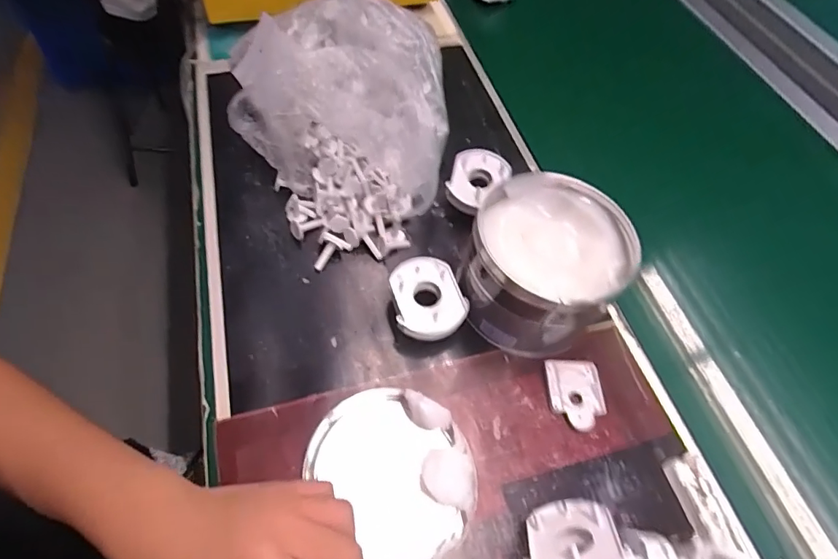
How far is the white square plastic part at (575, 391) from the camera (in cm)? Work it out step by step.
Opposite edges: (578, 360), (578, 431)
True size ≈ 6.1 cm
Apparent size = 431 − 360 = 71 px
Focal length ≈ 480 px
Distance = focal length × true size / apparent size = 480 × 6.1 / 71 = 41.2 cm
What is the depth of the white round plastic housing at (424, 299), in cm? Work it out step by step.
Opposite edges: (428, 257), (428, 341)
True size ≈ 7.7 cm
Apparent size = 341 − 257 = 84 px
Distance = focal length × true size / apparent size = 480 × 7.7 / 84 = 44.0 cm
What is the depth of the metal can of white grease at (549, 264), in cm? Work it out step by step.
Opposite edges: (545, 170), (545, 357)
True size ≈ 16.6 cm
Apparent size = 357 − 170 = 187 px
Distance = focal length × true size / apparent size = 480 × 16.6 / 187 = 42.6 cm
